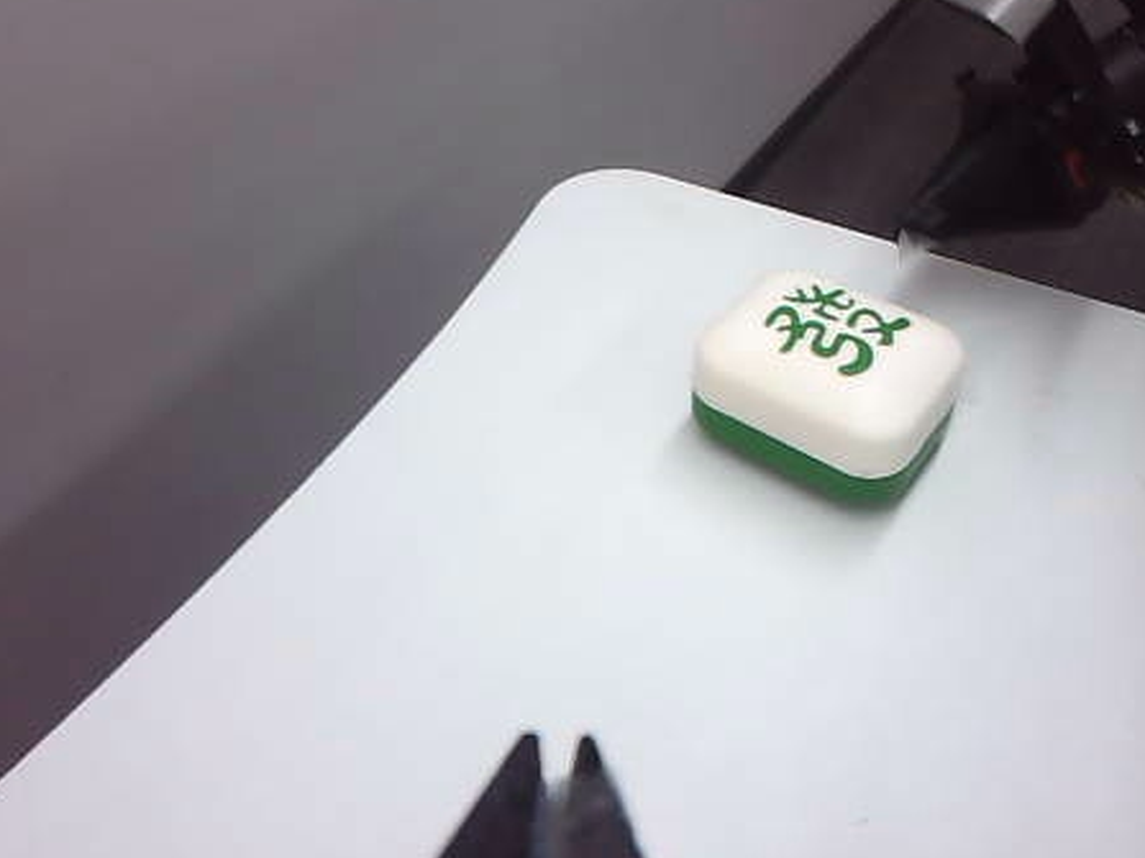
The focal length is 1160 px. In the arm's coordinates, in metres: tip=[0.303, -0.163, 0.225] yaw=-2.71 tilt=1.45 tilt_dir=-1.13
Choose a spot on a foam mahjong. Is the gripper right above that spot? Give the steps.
Foam mahjong: at (828, 382)
Spot straight below the gripper: below the picture
Error right in the picture ~ 0.058 m
Error up in the picture ~ 0.311 m
Picture right, in the arm's axes = (cos(yaw), sin(yaw)) = (cos(-2.71), sin(-2.71)) = (-0.908, -0.418)
Picture up, in the arm's axes = (-sin(yaw), cos(yaw)) = (0.418, -0.908)
Move = error right * picture right + error up * picture up = 0.058 * (-0.908, -0.418) + 0.311 * (0.418, -0.908) = (0.077, -0.307) m
Target = tip + move = (0.303, -0.163) + (0.077, -0.307) = (0.380, -0.470) m
Distance to move = sqrt(0.077**2 + (-0.307)**2) = 0.317 m
Lined up (within 0.02 m)? 0.317 >= 0.02, so no
